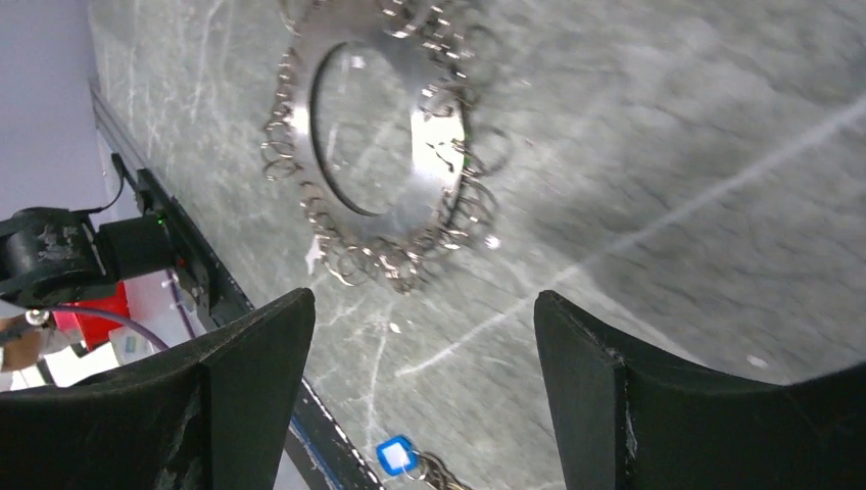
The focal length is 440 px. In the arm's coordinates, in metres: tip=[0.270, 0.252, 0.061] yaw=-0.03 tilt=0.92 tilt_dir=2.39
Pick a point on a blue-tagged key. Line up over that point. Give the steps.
Blue-tagged key: at (398, 458)
Where the gripper would land: (512, 261)
Error right in the picture ≈ -0.079 m
Error up in the picture ≈ -0.154 m
Picture right, in the arm's axes = (cos(yaw), sin(yaw)) = (cos(-0.03), sin(-0.03)) = (1.000, -0.030)
Picture up, in the arm's axes = (-sin(yaw), cos(yaw)) = (0.030, 1.000)
Move = error right × picture right + error up × picture up = -0.079 × (1.000, -0.030) + (-0.154) × (0.030, 1.000) = (-0.084, -0.152) m
New position = tip + move = (0.270, 0.252) + (-0.084, -0.152) = (0.186, 0.100) m
Length of the move = √((-0.084)² + (-0.152)²) = 0.174 m
Lined up to begin with (within 0.02 m)? 0.174 ≥ 0.02, so no
